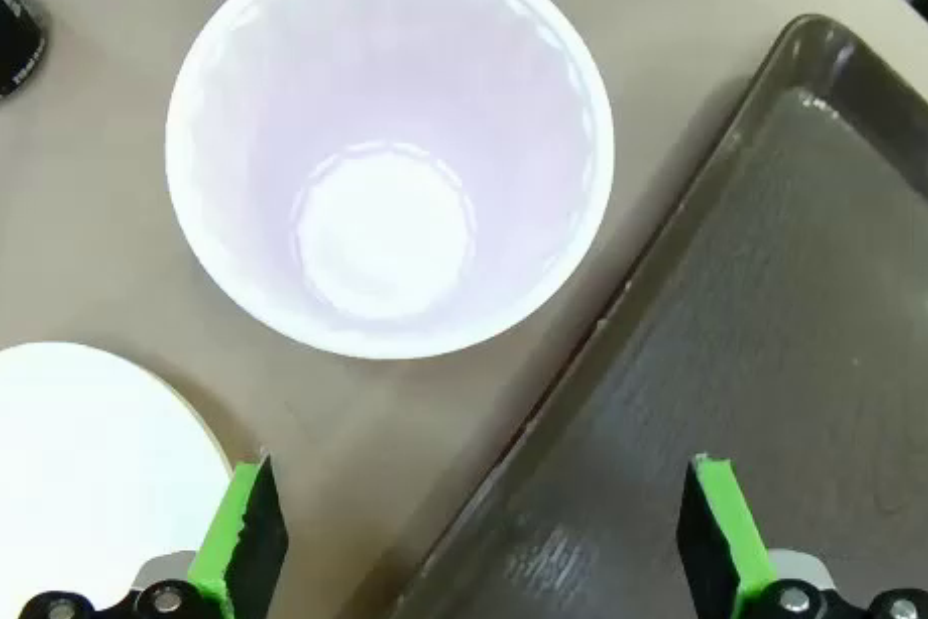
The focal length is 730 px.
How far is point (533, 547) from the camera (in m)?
0.241
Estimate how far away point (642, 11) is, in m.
0.284
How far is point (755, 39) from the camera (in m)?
0.289
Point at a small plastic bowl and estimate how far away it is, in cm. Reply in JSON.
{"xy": [392, 134], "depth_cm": 24.1}
